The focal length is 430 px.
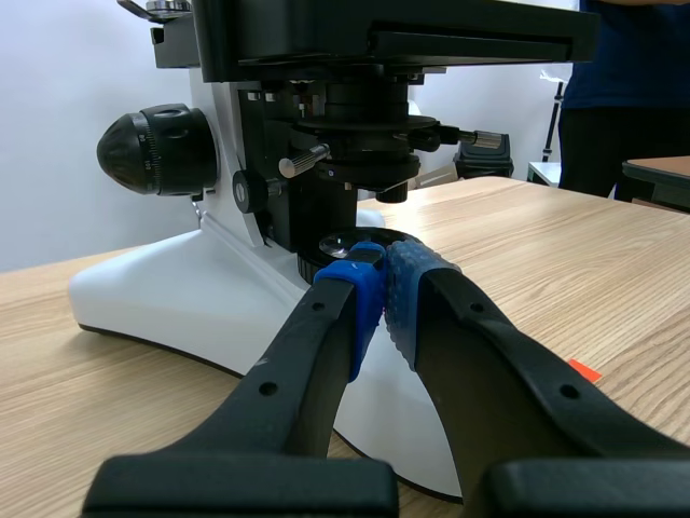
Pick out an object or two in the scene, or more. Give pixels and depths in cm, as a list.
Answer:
- stage [432,38]: 12.0 cm

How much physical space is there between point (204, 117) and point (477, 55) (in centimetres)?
17.2

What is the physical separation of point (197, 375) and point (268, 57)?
19.6cm

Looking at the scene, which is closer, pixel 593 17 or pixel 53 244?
pixel 593 17

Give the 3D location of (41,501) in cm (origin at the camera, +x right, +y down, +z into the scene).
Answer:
(-13.0, 9.9, 17.8)

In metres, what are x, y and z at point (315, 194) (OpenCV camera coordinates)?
(-0.018, -0.038, 0.224)

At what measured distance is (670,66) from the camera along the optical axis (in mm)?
833

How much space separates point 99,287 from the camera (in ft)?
0.875

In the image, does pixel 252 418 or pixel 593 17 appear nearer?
pixel 252 418

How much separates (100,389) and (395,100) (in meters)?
0.224

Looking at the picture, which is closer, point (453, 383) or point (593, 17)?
point (453, 383)

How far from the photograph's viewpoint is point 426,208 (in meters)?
0.561

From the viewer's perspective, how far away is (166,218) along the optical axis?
1.233m

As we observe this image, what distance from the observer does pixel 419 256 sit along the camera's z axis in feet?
0.388

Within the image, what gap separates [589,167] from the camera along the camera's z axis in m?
0.965

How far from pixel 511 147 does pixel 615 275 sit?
1.841m

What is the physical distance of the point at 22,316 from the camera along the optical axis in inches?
12.51

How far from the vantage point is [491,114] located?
6.201 ft
